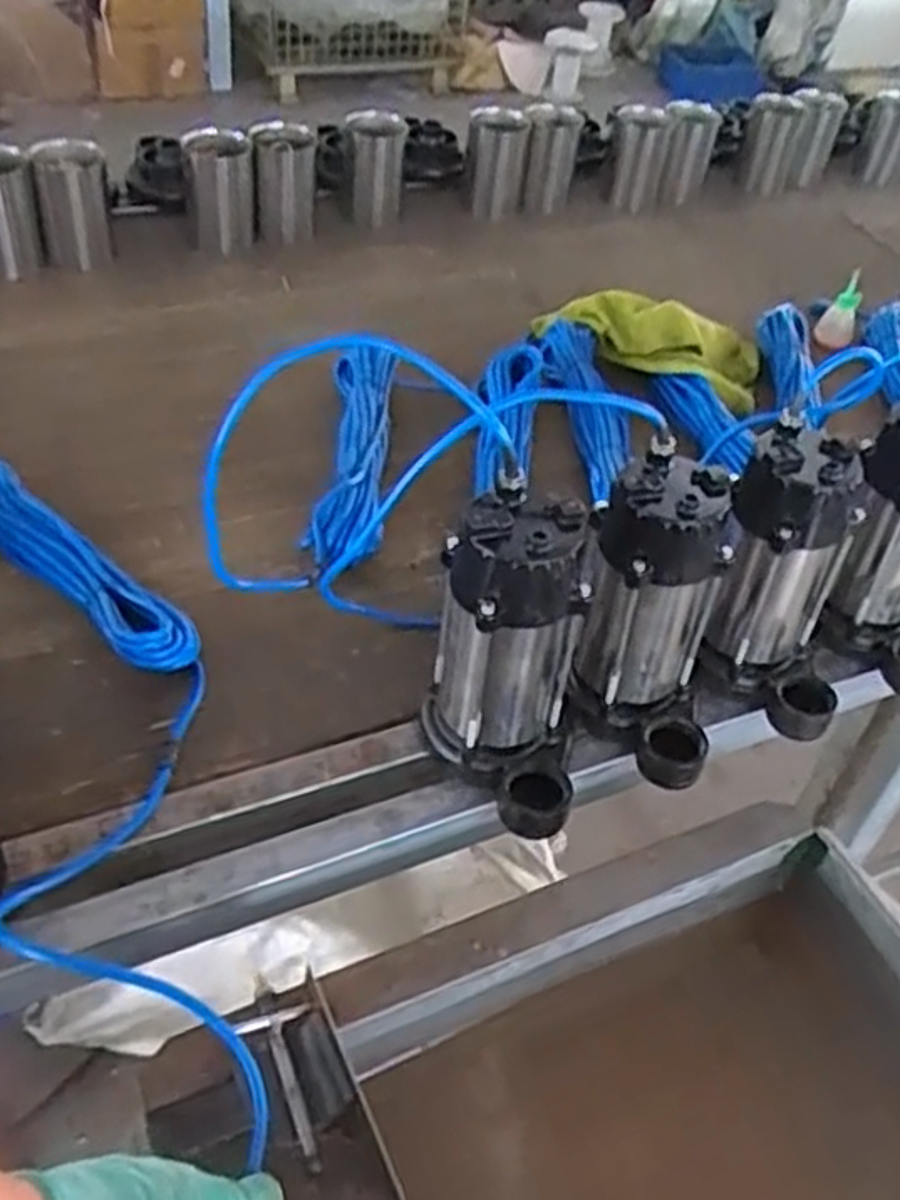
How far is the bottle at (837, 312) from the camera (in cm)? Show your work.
Opposite edges: (861, 274), (812, 338)
True size ≈ 11.1 cm
Apparent size = √((861 - 812)² + (338 - 274)²) = 81 px
Focal length ≈ 1050 px
Depth = focal length · true size / apparent size = 1050 · 11.1 / 81 = 143.9 cm
